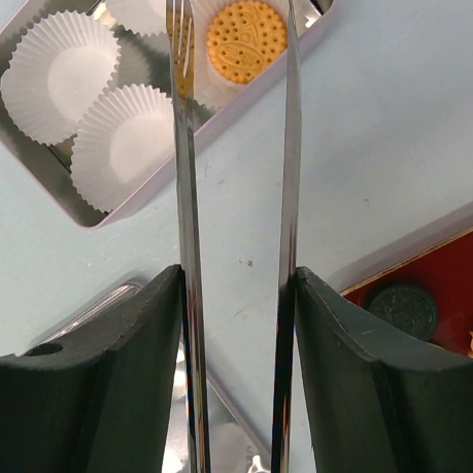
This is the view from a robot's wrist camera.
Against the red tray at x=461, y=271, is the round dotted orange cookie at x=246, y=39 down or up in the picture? up
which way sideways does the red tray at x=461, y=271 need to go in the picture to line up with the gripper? left
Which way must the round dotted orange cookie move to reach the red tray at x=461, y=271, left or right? right
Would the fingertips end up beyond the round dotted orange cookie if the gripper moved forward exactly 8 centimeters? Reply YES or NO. NO
